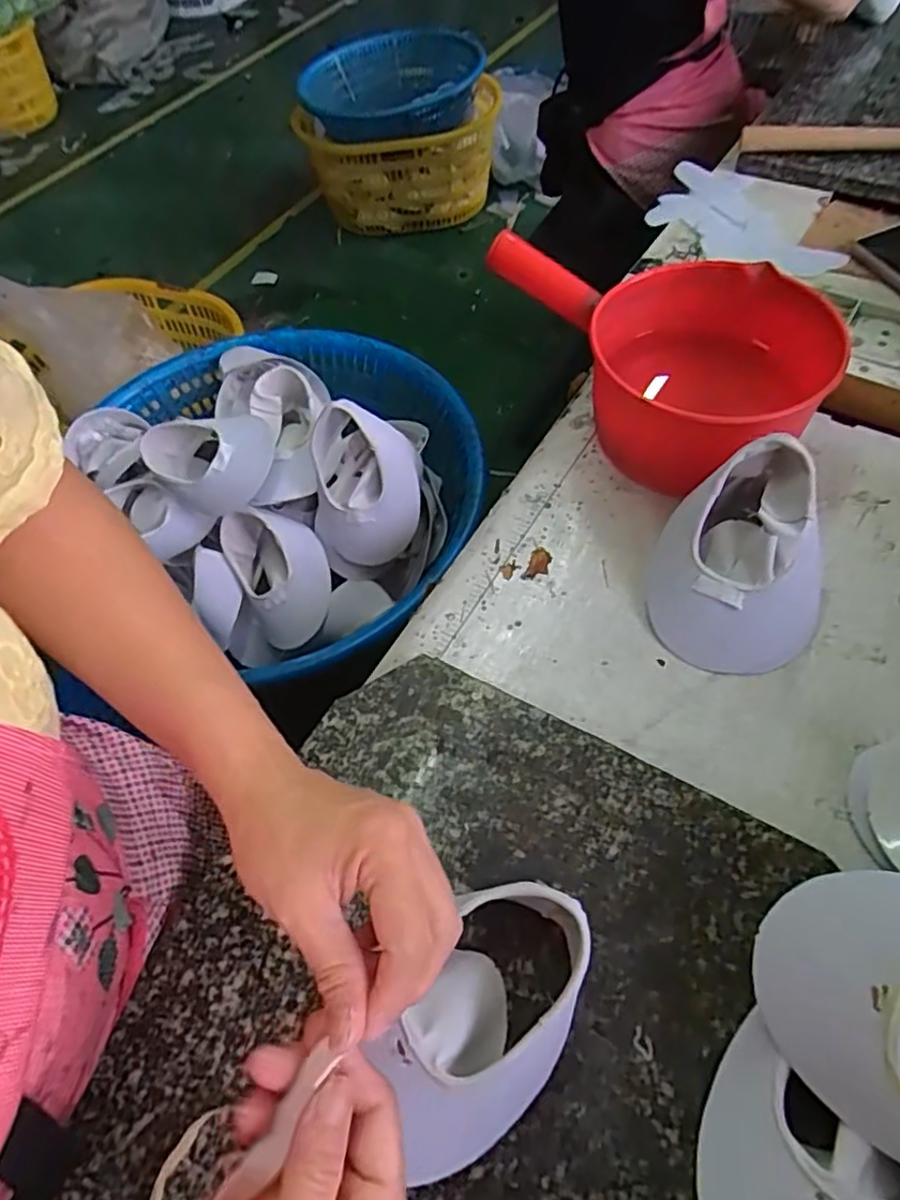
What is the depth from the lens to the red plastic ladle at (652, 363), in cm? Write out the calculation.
Opposite edges: (487, 255), (849, 358)
True span across the line of sight ≈ 32.3 cm
Apparent span = sqrt((849 - 487)^2 + (358 - 255)^2) = 376 px
Focal length ≈ 670 px
Depth = focal length * true span / apparent span = 670 * 32.3 / 376 = 57.6 cm
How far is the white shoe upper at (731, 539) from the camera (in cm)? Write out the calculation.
Opposite edges: (755, 440), (755, 675)
True span across the line of sight ≈ 16.4 cm
Apparent span = 675 - 440 = 235 px
Depth = focal length * true span / apparent span = 670 * 16.4 / 235 = 46.8 cm
